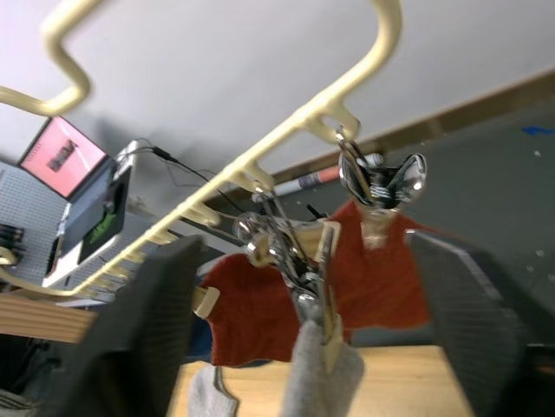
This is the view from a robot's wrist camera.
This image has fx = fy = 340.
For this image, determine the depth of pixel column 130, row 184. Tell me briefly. From the viewpoint of this photo, pixel column 130, row 184 is 101.2 cm away.
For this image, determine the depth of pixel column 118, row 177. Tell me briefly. From the viewpoint of this photo, pixel column 118, row 177 is 108.4 cm away.
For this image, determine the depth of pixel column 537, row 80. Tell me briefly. From the viewpoint of this photo, pixel column 537, row 80 is 92.9 cm away.
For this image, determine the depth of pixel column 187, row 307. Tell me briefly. From the viewpoint of this photo, pixel column 187, row 307 is 9.0 cm away.
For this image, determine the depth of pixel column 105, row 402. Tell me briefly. From the viewpoint of this photo, pixel column 105, row 402 is 6.3 cm away.
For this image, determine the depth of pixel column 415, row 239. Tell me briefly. From the viewpoint of this photo, pixel column 415, row 239 is 10.1 cm away.
